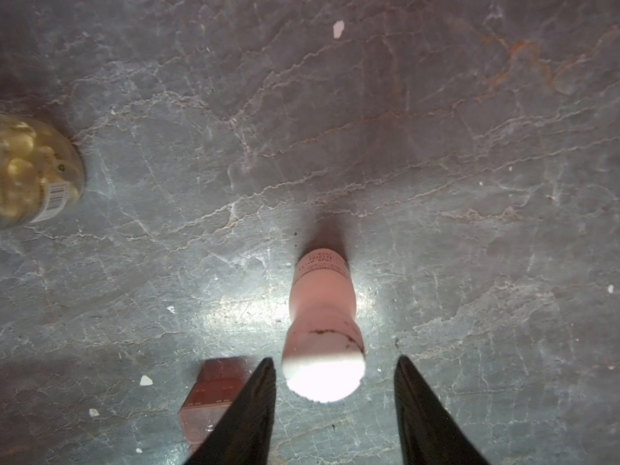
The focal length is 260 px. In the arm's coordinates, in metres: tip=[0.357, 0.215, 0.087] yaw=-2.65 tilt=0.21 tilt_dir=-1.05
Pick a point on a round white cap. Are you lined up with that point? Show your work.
Round white cap: pixel (322, 365)
Going straight down, the gripper lands at: (329, 369)
Offset right in the picture ≈ -0.002 m
Offset up in the picture ≈ 0.002 m
Picture right, in the arm's axes = (cos(yaw), sin(yaw)) = (cos(-2.65), sin(-2.65)) = (-0.882, -0.472)
Picture up, in the arm's axes = (-sin(yaw), cos(yaw)) = (0.472, -0.882)
Move = offset right × picture right + offset up × picture up = -0.002 × (-0.882, -0.472) + 0.002 × (0.472, -0.882) = (0.003, -0.001) m
Target = tip + move = (0.357, 0.215) + (0.003, -0.001) = (0.360, 0.214) m
Length of the move = √(0.003² + (-0.001)²) = 0.003 m
Lined up (within 0.02 m)? 0.003 < 0.02, so yes
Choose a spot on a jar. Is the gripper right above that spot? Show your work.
Jar: pixel (22, 163)
Going straight down, the gripper lands at: (329, 369)
Offset right in the picture ≈ -0.137 m
Offset up in the picture ≈ 0.069 m
Picture right, in the arm's axes = (cos(yaw), sin(yaw)) = (cos(-2.65), sin(-2.65)) = (-0.882, -0.472)
Picture up, in the arm's axes = (-sin(yaw), cos(yaw)) = (0.472, -0.882)
Move = offset right × picture right + offset up × picture up = -0.137 × (-0.882, -0.472) + 0.069 × (0.472, -0.882) = (0.153, 0.004) m
Target = tip + move = (0.357, 0.215) + (0.153, 0.004) = (0.510, 0.219) m
Length of the move = √(0.153² + 0.004²) = 0.153 m
Lined up (within 0.02 m)? 0.153 ≥ 0.02, so no
